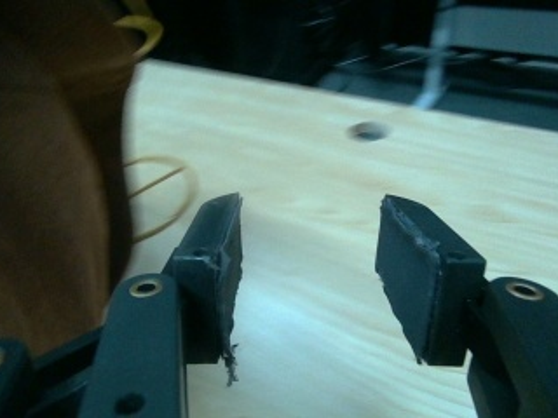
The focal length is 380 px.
What depth would a depth sensor at the camera report for pixel (255, 397)? Answer: ~11.1 inches
Can you estimate how far pixel (309, 229) is from pixel (278, 260)? Answer: ~2.0 inches
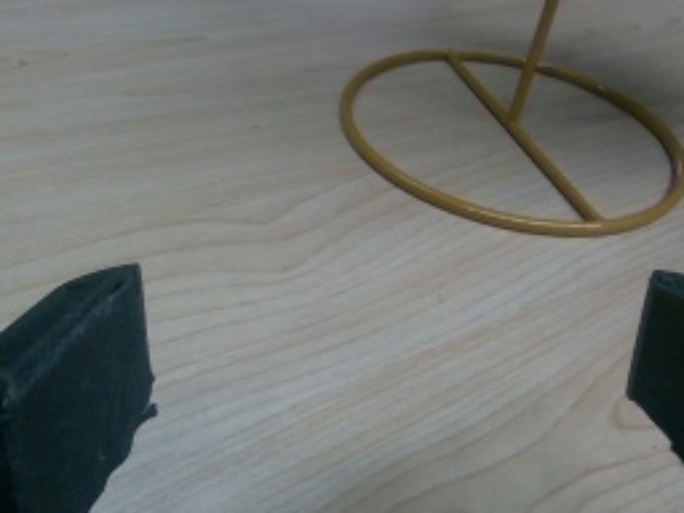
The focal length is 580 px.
What depth would a depth sensor at the camera report for pixel (661, 217)? Answer: ~9.6 inches
Can you estimate how far pixel (423, 455) is from pixel (356, 180)? Answer: ~5.0 inches
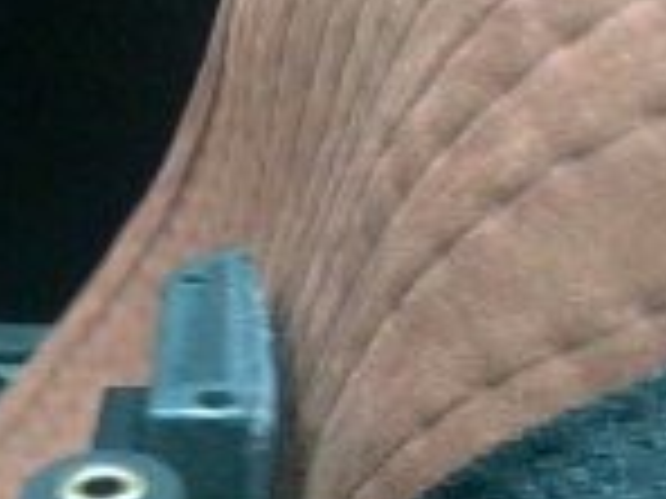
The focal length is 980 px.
What depth would a depth sensor at the camera report for pixel (101, 141)? Answer: ~54.7 inches
Can you estimate how far pixel (587, 280) is from pixel (150, 65)? Answer: ~51.0 inches
